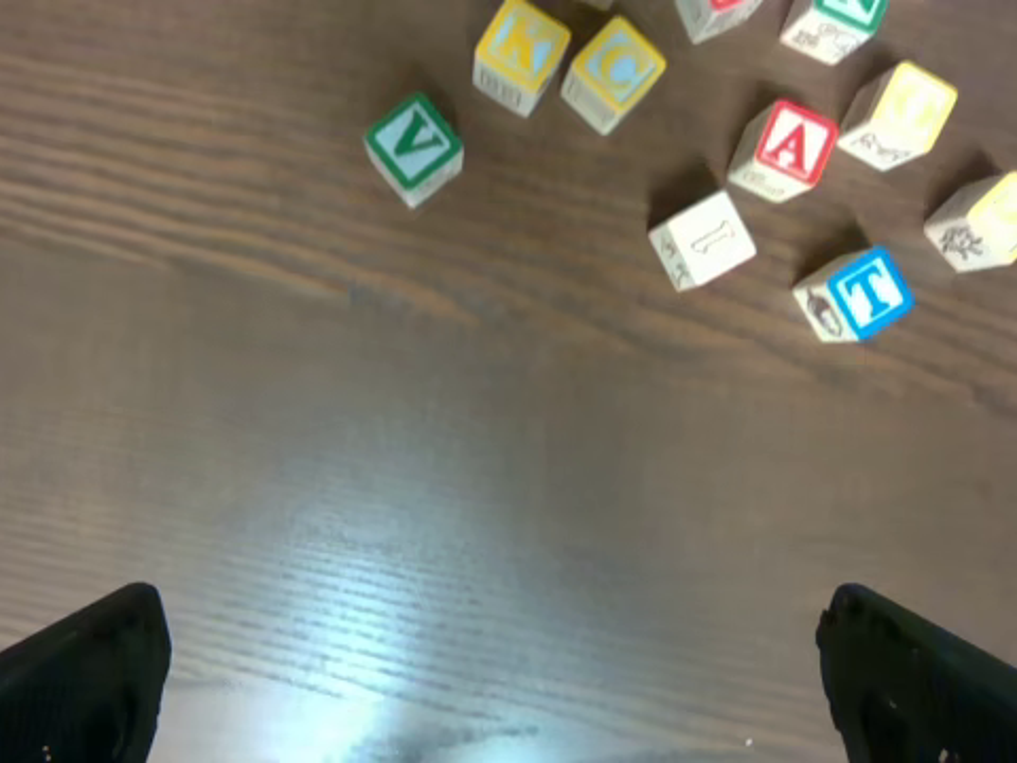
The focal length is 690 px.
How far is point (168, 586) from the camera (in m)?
0.307
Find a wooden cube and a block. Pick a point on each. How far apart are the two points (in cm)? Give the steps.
Wooden cube: at (787, 145), depth ≈ 28.7 cm
Block: at (617, 71), depth ≈ 28.1 cm
Difference in the image plane ≈ 7.7 cm
Depth difference = 28.7 - 28.1 = 0.6 cm
Straight-line distance = sqrt(difference in the image plane^2 + depth difference^2) = sqrt(7.7^2 + 0.6^2) = 7.7 cm
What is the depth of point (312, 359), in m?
0.307
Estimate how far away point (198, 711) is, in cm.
31.0
